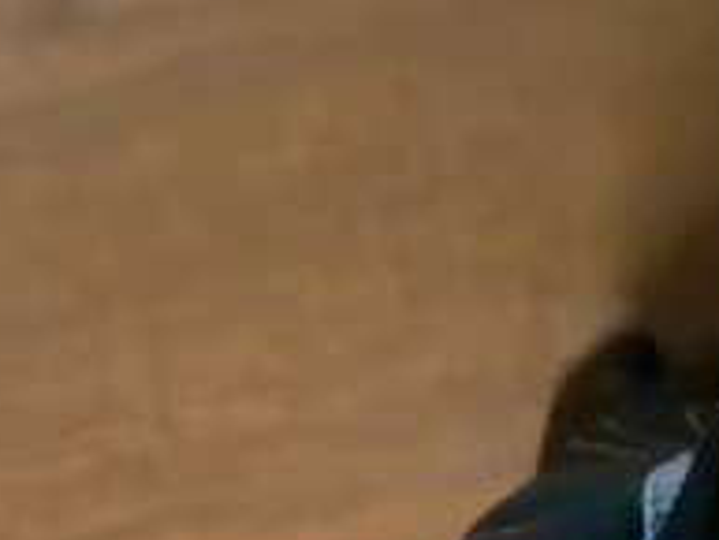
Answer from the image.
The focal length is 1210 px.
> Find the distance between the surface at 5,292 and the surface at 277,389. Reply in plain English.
As the crow flies, the surface at 5,292 to the surface at 277,389 is 11.5cm.
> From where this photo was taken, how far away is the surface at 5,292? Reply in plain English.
From the lens, the surface at 5,292 is about 45.7cm away.
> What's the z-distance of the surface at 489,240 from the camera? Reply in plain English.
The z-distance from the camera to the surface at 489,240 is 38.5cm.
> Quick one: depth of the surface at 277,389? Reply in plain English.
The depth of the surface at 277,389 is 40.9cm.
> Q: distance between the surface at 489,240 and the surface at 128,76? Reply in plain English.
As the crow flies, the surface at 489,240 to the surface at 128,76 is 14.9cm.
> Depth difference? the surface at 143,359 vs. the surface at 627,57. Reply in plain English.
Subtracting the depth of the surface at 627,57 from that of the surface at 143,359 gives 5.7cm.
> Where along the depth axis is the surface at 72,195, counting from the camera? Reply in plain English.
From the look of it, the surface at 72,195 is 45.0cm from the camera.
